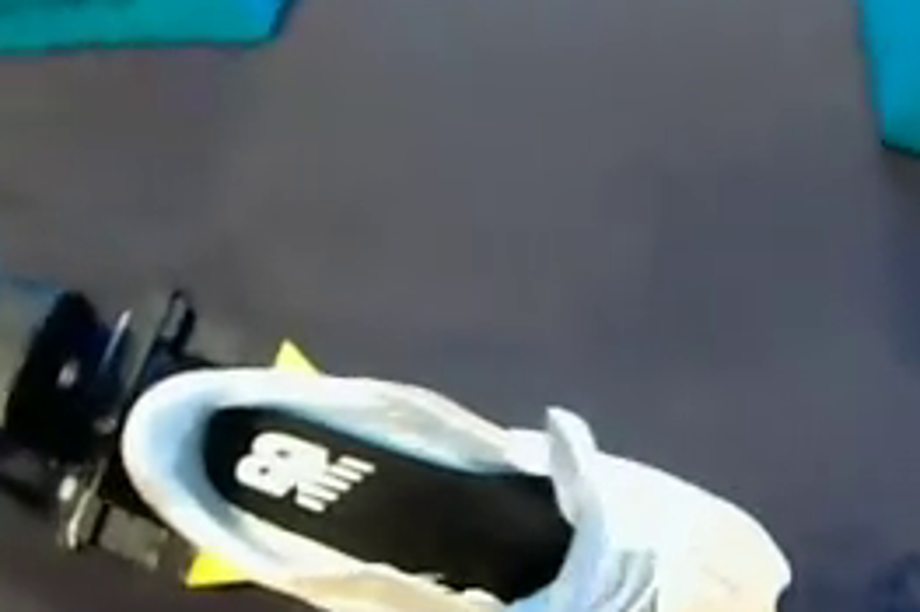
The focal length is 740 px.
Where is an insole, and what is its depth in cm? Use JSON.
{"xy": [491, 533], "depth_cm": 30.9}
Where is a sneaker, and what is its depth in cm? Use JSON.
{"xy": [400, 498], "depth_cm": 32.1}
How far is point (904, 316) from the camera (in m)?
0.338
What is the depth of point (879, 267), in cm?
34.6
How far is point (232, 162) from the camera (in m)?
0.425
